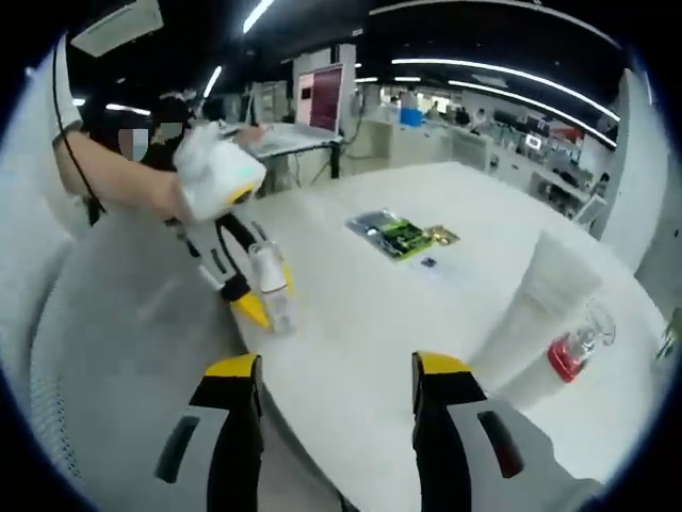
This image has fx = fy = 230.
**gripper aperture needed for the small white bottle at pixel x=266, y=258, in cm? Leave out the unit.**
2.9

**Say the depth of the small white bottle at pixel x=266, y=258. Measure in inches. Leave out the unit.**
7.8

